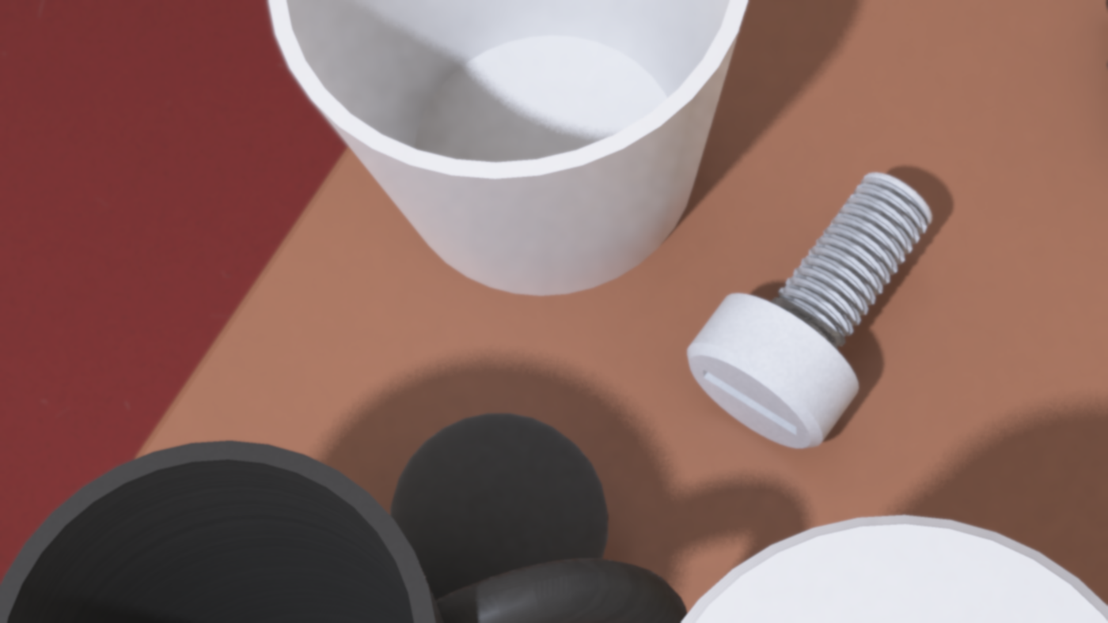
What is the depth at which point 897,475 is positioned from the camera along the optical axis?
48.3 centimetres

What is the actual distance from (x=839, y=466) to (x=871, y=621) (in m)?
0.149

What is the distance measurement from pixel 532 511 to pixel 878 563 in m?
0.116

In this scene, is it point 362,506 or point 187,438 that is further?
point 187,438

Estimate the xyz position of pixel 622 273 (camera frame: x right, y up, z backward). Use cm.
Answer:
(1.4, 0.8, -50.4)

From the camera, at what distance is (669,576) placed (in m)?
0.479

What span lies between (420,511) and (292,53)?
0.273 ft

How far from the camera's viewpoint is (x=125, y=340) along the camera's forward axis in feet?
4.739

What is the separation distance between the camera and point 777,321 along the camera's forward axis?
0.465 m

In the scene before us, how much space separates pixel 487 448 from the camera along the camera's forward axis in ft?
1.480

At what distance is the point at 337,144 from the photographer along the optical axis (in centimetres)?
148.4

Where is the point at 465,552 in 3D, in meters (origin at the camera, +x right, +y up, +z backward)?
(-0.015, -0.042, -0.446)

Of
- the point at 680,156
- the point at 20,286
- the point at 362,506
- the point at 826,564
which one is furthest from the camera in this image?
the point at 20,286

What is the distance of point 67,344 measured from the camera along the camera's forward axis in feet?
4.747

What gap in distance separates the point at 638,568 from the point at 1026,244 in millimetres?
145

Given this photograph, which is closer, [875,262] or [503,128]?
[875,262]

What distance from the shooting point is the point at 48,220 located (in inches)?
58.28
